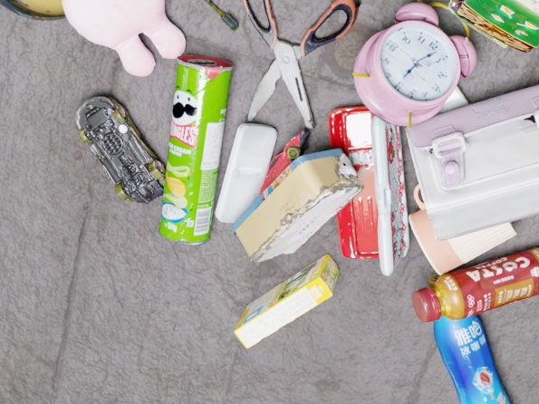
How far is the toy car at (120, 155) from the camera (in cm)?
109.1
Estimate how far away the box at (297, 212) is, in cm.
102.0
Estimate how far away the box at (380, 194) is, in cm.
101.9
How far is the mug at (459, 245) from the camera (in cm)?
102.2
